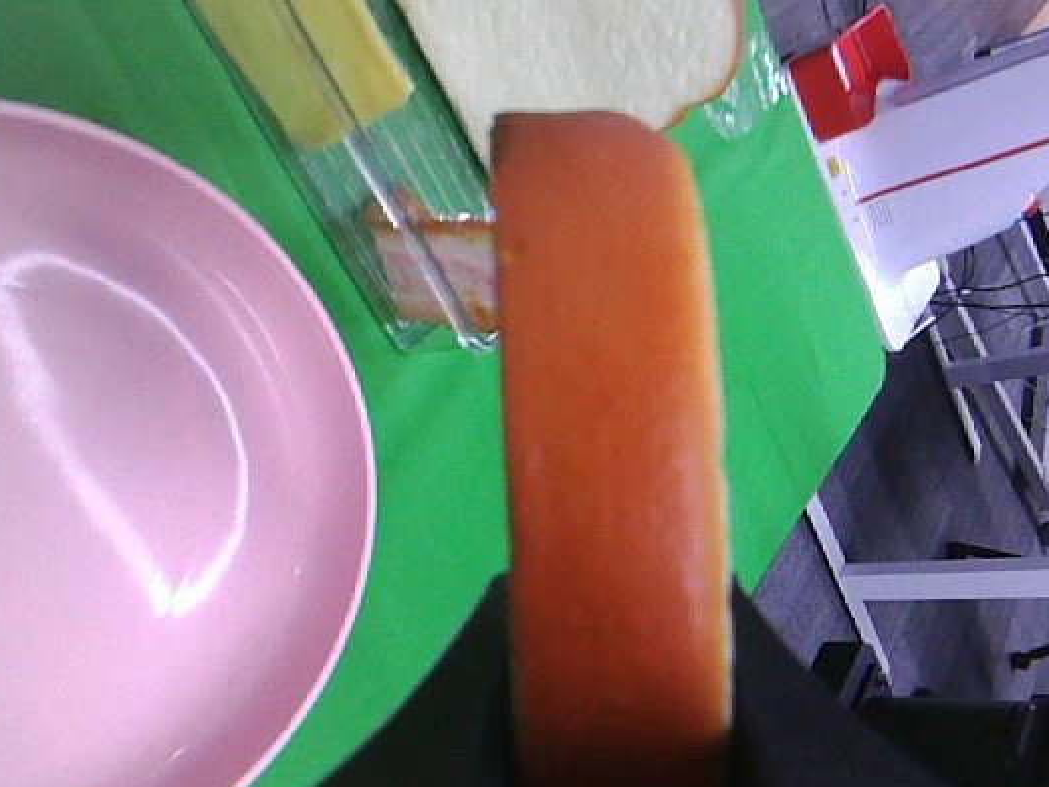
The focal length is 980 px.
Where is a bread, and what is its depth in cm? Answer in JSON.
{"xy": [633, 32], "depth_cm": 39.1}
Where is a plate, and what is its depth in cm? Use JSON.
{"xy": [175, 462], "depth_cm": 30.7}
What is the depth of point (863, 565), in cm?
217.6
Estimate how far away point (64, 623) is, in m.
0.274
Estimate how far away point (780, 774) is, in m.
0.075
